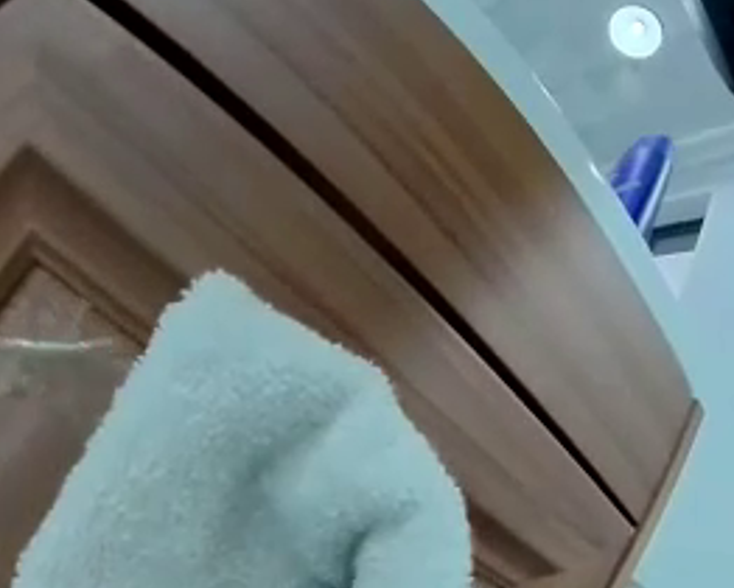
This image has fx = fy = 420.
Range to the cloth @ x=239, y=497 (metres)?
0.077 metres.
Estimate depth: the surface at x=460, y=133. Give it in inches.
5.0 inches.
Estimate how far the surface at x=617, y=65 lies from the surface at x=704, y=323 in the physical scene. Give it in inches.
111.7 inches.
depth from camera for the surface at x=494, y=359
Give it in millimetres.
121 millimetres.
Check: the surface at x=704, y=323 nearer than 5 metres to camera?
Yes.
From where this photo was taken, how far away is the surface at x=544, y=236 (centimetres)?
13.7 centimetres.
